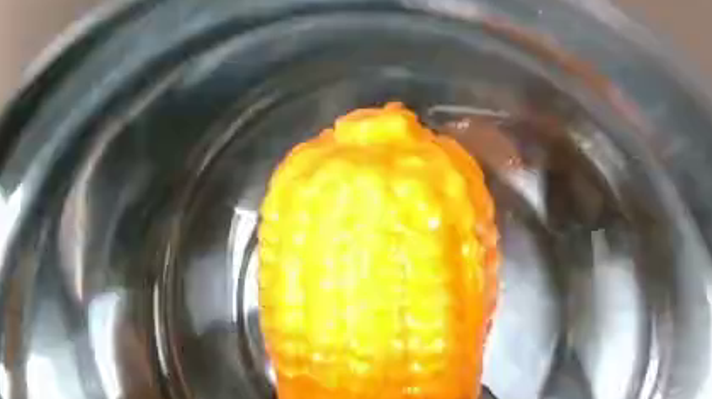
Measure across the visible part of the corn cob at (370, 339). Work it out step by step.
Physical size ≈ 3.9 cm
Opposite edges: (264, 339), (485, 339)
Apparent size = 485 - 264 = 221 px
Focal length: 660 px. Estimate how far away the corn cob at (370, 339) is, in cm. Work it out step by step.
Distance from the camera = focal length * physical size / apparent size = 660 * 3.9 / 221 = 11.6 cm
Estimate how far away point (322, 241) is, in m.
0.11
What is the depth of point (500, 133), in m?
0.23
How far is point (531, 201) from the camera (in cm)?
23.8
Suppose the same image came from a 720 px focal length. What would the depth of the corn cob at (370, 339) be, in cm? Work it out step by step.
Distance from the camera = focal length * physical size / apparent size = 720 * 3.9 / 221 = 12.7 cm
